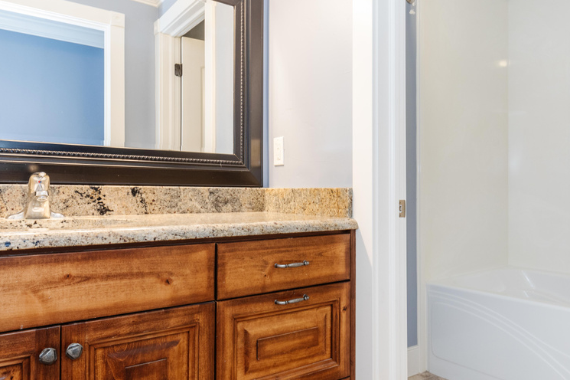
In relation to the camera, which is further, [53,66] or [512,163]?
[512,163]

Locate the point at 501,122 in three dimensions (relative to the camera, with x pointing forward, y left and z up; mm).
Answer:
(2833, -1504, 465)

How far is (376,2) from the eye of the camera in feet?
4.13

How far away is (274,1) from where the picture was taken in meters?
1.74

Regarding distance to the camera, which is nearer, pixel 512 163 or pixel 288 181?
pixel 288 181

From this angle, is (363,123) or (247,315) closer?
(247,315)

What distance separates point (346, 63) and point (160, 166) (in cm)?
75

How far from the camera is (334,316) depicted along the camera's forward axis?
1232mm

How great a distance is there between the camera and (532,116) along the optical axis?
275cm

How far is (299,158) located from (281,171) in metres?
0.14

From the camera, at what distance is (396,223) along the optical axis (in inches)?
50.1

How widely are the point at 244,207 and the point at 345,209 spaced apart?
0.50 meters

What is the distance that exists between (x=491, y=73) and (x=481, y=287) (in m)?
1.42

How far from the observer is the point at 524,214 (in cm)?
279

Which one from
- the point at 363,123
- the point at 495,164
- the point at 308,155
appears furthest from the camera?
the point at 495,164

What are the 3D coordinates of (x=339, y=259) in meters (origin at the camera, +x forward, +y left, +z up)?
(1.25, -0.16, -0.21)

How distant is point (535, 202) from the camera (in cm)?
274

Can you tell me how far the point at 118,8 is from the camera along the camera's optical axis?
57.8 inches

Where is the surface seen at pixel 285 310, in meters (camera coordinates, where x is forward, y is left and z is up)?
(1.13, 0.00, -0.33)

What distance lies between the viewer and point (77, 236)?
2.74 ft

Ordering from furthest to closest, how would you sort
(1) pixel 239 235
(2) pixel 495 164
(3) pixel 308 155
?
(2) pixel 495 164
(3) pixel 308 155
(1) pixel 239 235

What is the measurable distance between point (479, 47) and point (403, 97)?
5.75 ft

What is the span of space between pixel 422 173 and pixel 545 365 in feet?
3.55
